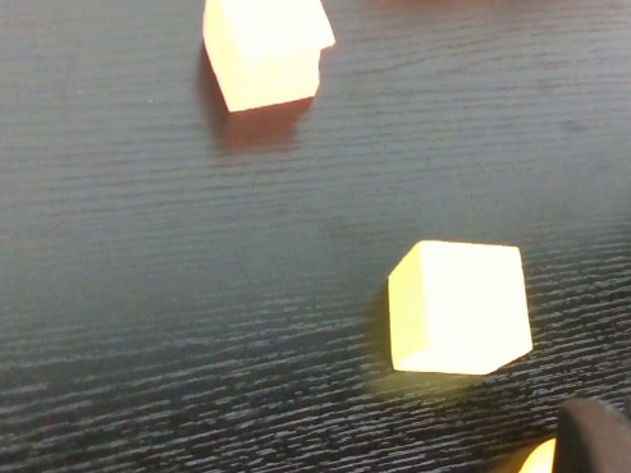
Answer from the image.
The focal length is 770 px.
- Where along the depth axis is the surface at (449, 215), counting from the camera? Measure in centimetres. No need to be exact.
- 31 centimetres.
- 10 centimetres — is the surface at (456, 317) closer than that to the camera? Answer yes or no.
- No.
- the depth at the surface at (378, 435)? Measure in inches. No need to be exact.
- 11 inches.
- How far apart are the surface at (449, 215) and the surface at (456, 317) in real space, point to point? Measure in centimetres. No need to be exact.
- 7 centimetres.
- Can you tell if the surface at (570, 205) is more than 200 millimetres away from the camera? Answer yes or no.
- Yes.
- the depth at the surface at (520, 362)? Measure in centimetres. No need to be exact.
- 29 centimetres.
